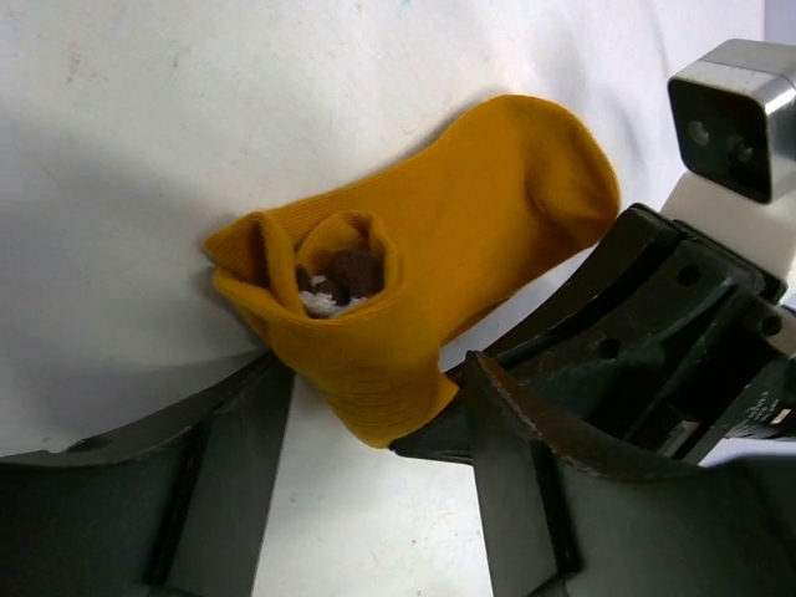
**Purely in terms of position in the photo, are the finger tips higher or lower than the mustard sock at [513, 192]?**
The finger tips are lower in the photo.

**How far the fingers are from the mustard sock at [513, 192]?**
4.1 inches, roughly.

